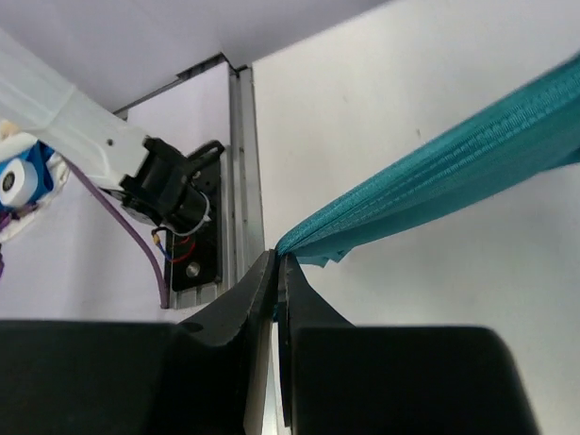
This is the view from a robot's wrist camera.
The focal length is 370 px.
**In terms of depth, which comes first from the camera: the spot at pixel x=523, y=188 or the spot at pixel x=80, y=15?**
Going with the spot at pixel x=523, y=188.

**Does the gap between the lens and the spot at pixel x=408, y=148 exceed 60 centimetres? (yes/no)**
no

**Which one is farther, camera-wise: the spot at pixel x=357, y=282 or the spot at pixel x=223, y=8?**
It's the spot at pixel x=223, y=8.

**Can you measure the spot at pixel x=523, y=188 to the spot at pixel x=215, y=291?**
35 centimetres or so.

